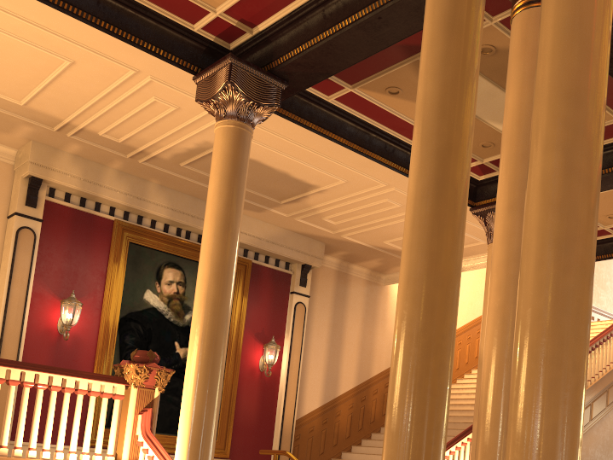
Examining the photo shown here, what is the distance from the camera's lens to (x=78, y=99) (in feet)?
31.3

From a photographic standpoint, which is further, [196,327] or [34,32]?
[34,32]

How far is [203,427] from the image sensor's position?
6.52 m

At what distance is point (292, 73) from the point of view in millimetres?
7490

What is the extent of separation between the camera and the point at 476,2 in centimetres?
458

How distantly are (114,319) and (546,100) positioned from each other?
8.90 m

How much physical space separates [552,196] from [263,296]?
394 inches

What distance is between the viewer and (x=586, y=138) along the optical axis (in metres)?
3.60

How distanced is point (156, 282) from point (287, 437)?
361 centimetres

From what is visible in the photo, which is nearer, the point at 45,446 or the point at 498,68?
the point at 45,446

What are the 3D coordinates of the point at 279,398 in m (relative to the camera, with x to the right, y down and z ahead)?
(-0.47, 2.97, 13.07)

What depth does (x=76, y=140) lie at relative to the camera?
10695 millimetres

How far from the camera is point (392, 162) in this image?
9.29m

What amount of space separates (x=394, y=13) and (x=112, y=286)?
6722 millimetres

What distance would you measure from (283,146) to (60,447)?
15.8ft

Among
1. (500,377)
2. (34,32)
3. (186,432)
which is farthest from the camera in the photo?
(34,32)

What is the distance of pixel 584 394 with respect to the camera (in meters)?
3.29

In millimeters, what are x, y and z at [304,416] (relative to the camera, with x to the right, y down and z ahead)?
(-10, 3470, 13644)

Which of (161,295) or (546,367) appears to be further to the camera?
(161,295)

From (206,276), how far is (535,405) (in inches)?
166

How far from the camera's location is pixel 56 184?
1115cm

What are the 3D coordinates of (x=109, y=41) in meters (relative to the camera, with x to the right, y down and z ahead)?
(-2.00, -1.83, 8.21)

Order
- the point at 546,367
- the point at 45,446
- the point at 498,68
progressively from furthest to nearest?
the point at 498,68 → the point at 45,446 → the point at 546,367
